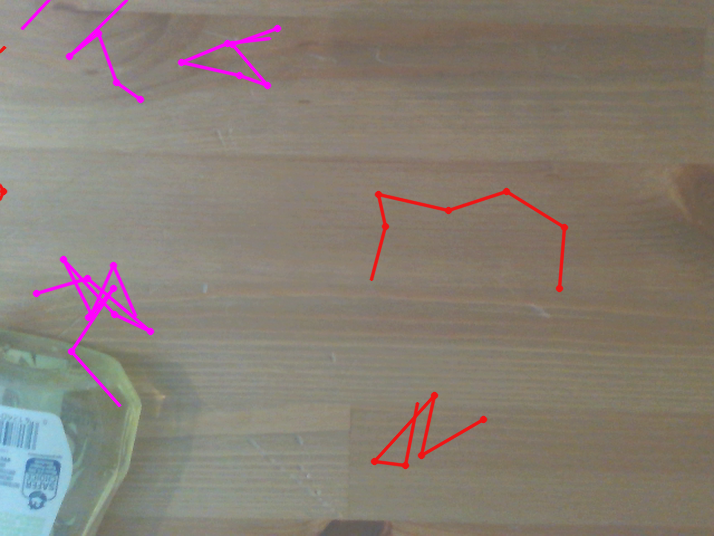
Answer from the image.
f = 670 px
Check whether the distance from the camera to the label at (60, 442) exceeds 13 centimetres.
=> Yes.
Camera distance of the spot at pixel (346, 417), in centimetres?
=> 25.8
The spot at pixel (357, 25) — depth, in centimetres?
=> 23.7
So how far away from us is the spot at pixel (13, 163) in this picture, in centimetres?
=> 24.3
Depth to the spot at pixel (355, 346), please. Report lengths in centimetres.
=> 25.4
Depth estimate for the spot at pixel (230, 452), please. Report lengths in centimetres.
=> 26.0
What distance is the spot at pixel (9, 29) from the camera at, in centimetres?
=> 23.6
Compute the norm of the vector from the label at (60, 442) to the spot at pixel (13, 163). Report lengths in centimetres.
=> 9.9
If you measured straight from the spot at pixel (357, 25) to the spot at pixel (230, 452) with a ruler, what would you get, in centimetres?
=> 16.5
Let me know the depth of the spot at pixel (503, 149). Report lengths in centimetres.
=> 24.4
